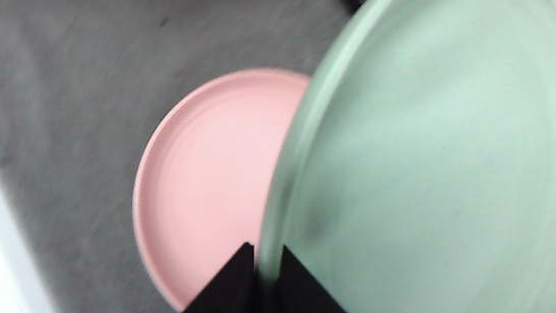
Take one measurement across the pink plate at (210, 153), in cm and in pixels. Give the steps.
Real size ≈ 18.1 cm
Opposite edges: (169, 302), (240, 71)
Size in the image = √((240 - 169)² + (302 - 71)²) = 242 px
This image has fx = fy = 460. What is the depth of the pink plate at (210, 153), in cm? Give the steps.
Depth = focal length × real size / size in the image = 460 × 18.1 / 242 = 34.4 cm
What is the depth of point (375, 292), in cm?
16.8
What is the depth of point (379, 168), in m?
0.16
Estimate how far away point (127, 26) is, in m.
0.36
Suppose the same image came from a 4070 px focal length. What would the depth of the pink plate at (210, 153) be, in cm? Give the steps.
Depth = focal length × real size / size in the image = 4070 × 18.1 / 242 = 304.4 cm
